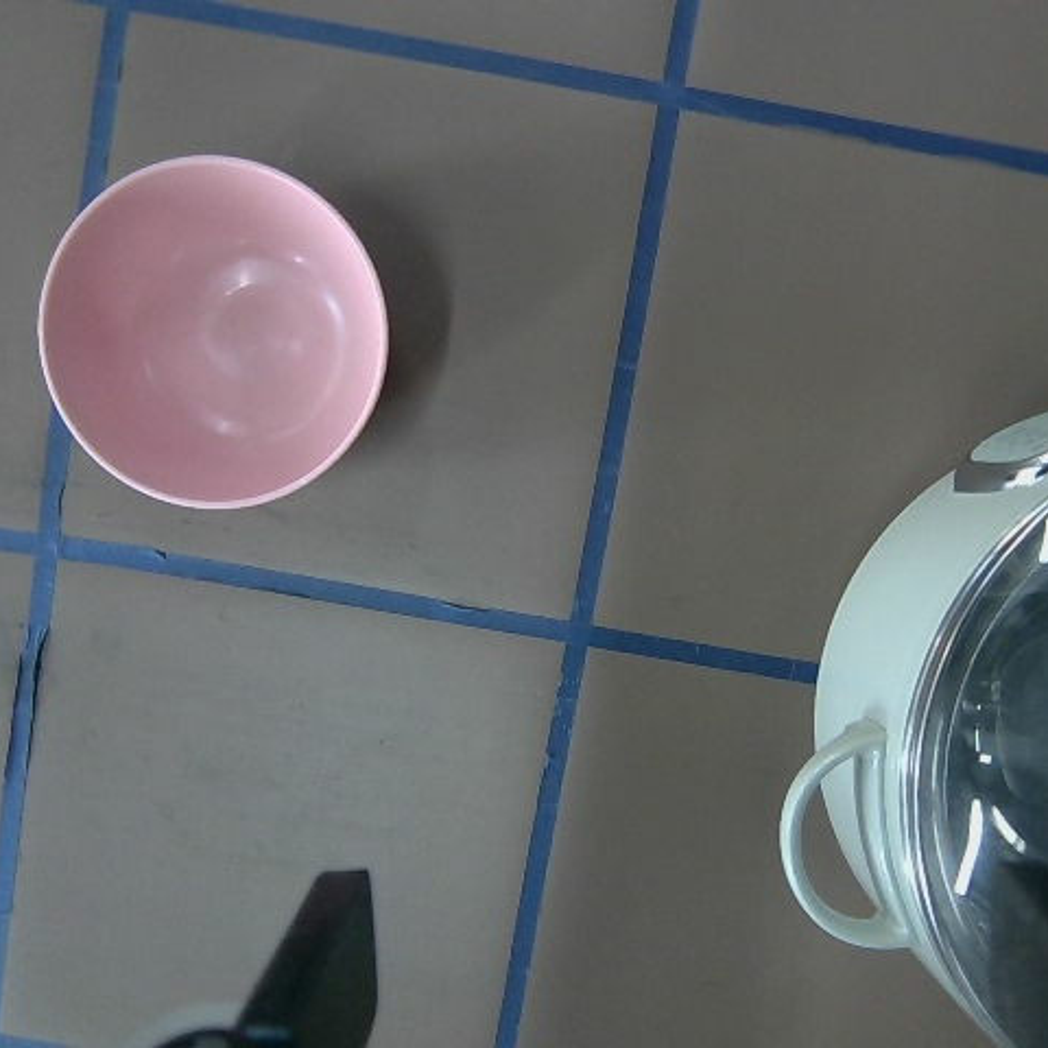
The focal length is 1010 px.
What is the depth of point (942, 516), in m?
0.39
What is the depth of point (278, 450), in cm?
42.6
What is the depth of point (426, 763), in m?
0.46
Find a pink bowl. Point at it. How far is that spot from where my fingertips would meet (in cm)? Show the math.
Where the fingertips would meet: pixel (673, 890), depth ≈ 16.0 cm
Pink bowl: pixel (215, 328), depth ≈ 43.4 cm
Ahead = object depth - fingertip depth = 43.4 - 16.0 = 27.4 cm
Right of the fingertips ≈ -17.7 cm
Down from the fingertips ≈ -14.2 cm
Straight-line distance = √(ahead² + right² + down²) = √(27.4² + (-17.7)² + (-14.2)²) = 35.6 cm
